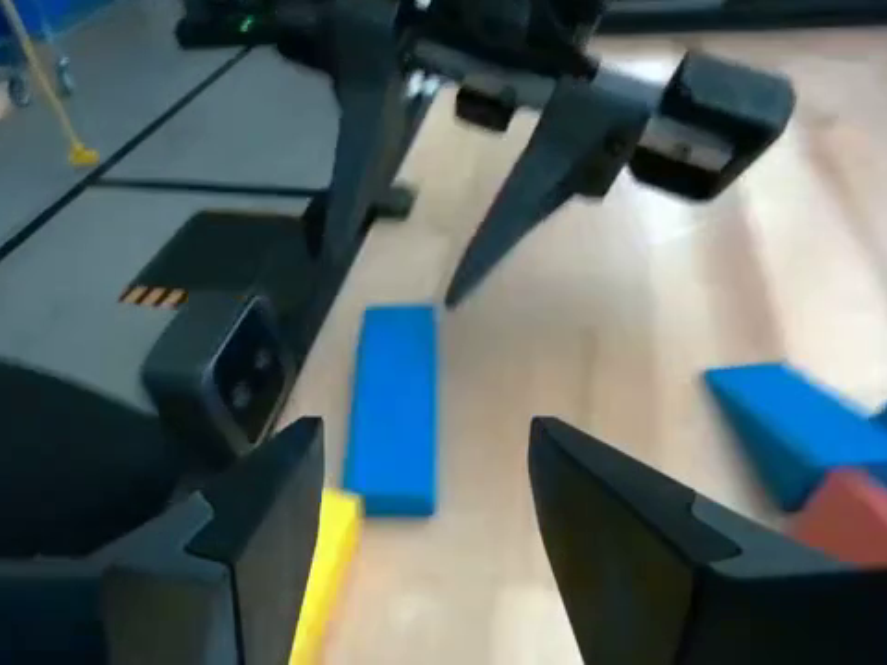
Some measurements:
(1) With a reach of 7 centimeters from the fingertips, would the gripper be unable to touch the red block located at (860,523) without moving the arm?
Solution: Yep
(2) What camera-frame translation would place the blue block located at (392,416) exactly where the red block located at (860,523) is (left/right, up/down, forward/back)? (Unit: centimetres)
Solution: 11.7 centimeters right / 2.0 centimeters down / 5.8 centimeters back
